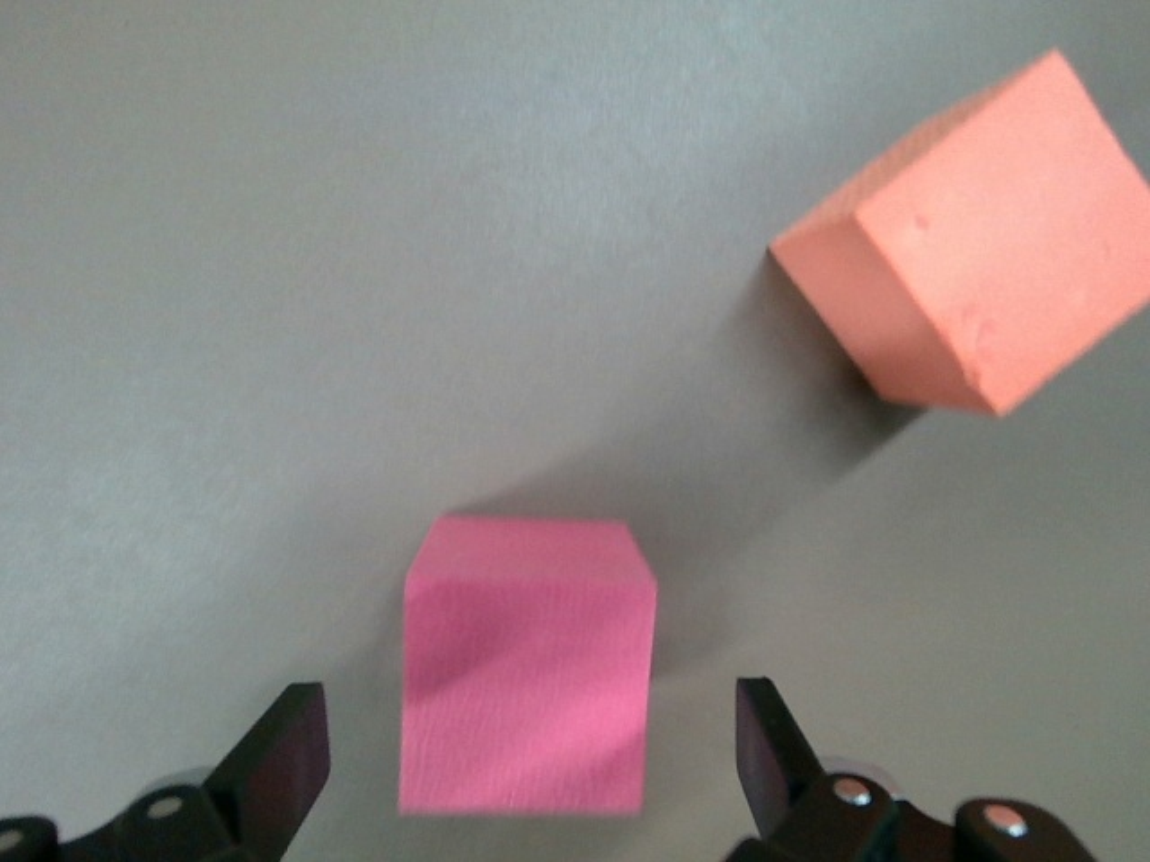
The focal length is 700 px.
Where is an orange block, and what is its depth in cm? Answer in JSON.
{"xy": [980, 255], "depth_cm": 16.2}
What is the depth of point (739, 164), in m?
0.212
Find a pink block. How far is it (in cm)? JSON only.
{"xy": [529, 615], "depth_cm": 16.4}
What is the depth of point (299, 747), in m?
0.134
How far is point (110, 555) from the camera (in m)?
0.215
